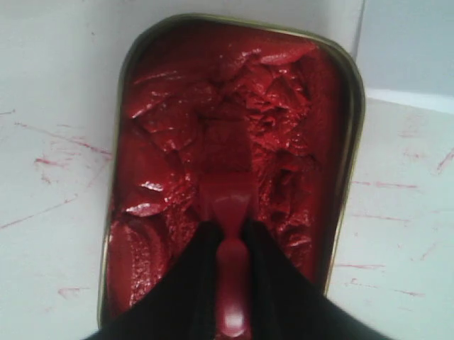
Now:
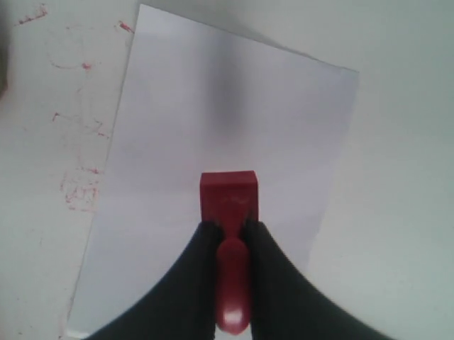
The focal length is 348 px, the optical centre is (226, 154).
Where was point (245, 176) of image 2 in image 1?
moved
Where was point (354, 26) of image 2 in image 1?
out of view
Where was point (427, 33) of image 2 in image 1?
out of view
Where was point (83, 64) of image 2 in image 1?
out of view
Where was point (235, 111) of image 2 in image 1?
out of view
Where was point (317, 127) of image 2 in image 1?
out of view
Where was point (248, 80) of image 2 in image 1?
out of view
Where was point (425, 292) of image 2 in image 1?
out of view
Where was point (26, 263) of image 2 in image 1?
[303, 14]
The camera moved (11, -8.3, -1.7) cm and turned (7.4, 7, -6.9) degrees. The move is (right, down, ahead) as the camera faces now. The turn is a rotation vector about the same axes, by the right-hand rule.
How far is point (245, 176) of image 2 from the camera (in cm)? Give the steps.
In image 1: it moved, so can't triangulate
Estimated depth ≈ 12.6 cm
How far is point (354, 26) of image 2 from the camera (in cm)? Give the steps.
In image 1: out of view, so can't triangulate
Estimated depth ≈ 17.7 cm
